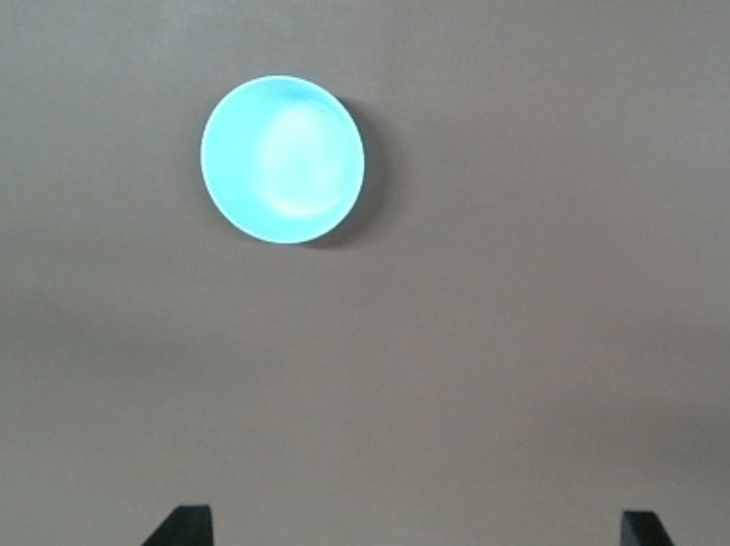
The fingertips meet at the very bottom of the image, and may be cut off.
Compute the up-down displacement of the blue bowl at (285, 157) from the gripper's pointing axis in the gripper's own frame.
up 10.5 cm
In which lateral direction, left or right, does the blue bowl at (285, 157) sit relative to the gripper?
left
